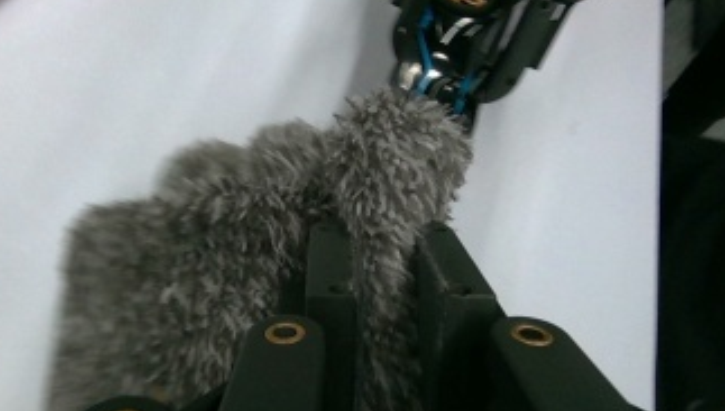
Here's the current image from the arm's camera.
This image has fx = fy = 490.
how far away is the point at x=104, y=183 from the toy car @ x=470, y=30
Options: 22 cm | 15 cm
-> 15 cm
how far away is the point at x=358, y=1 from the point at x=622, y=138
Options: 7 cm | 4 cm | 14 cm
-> 14 cm
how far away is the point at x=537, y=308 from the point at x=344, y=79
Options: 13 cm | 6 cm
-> 13 cm
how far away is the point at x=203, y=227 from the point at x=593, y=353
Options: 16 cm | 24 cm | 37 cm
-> 16 cm
